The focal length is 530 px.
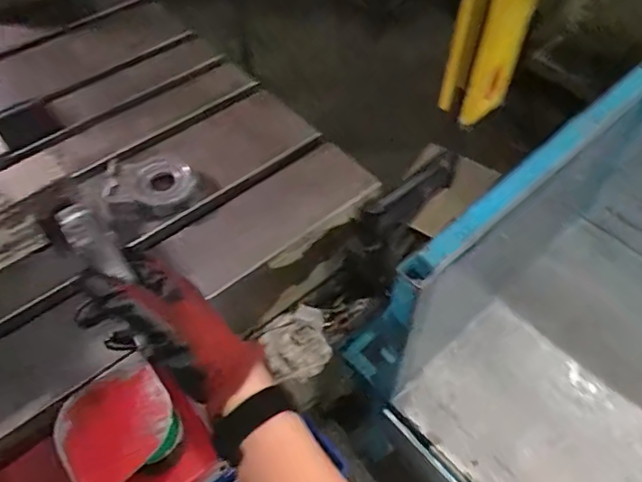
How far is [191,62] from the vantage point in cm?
103.2

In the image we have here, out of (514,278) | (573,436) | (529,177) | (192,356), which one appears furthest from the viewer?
(514,278)

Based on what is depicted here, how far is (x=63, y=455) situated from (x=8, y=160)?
39.5 cm

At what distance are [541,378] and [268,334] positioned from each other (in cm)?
52.0

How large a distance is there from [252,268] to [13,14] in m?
0.884

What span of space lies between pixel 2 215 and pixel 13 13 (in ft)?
2.304

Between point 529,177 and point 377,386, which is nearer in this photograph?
point 529,177

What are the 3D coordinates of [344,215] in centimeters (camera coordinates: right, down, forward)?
(3.6, -3.8, 78.3)

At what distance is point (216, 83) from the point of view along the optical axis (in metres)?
0.937

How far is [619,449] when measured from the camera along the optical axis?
0.918 m

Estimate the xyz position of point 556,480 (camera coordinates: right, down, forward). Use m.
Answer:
(0.409, 0.416, 0.910)

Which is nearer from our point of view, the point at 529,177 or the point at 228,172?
the point at 529,177

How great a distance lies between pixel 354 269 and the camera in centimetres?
94.3

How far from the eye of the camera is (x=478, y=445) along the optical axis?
94.4 centimetres

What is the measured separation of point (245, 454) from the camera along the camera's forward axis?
350 mm

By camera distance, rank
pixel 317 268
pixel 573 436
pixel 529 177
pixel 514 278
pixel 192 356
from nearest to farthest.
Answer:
pixel 192 356, pixel 529 177, pixel 317 268, pixel 573 436, pixel 514 278

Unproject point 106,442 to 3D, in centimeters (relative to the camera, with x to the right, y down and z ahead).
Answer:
(-22.4, 21.2, 55.5)

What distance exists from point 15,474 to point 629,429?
95.3 centimetres

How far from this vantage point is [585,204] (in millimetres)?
1089

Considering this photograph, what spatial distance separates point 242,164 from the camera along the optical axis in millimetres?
982

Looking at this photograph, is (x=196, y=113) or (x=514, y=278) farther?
(x=514, y=278)

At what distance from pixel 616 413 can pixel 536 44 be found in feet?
6.972

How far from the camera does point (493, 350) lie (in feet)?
3.298
